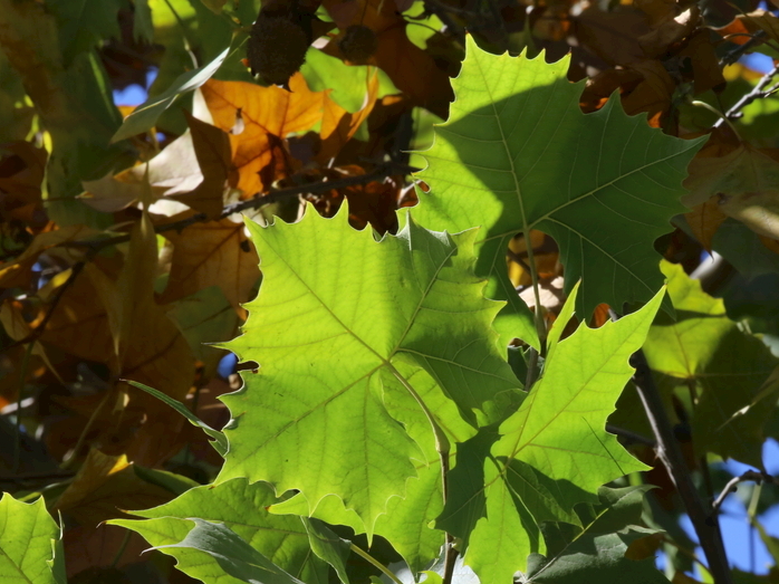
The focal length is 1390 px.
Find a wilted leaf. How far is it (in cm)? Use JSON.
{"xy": [751, 188], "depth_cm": 65.4}
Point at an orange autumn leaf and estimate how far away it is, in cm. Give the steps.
Position in the image: (262, 123)
Endpoints: (230, 144), (327, 93)
Size in the image = √((327 - 230)² + (144 - 93)²) = 110 px
Physical size ≈ 5.7 cm
Distance from the camera = focal length · physical size / size in the image = 1390 · 5.7 / 110 = 72.0 cm
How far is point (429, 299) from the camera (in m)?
0.449
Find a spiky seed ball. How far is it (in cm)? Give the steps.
Position in the image: (277, 48)
Endpoints: (271, 84), (281, 16)
Size in the image = √((281 - 271)² + (84 - 16)²) = 69 px
Physical size ≈ 3.4 cm
Distance from the camera = focal length · physical size / size in the image = 1390 · 3.4 / 69 = 68.5 cm
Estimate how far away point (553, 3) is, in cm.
71.9
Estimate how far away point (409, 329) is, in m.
0.450
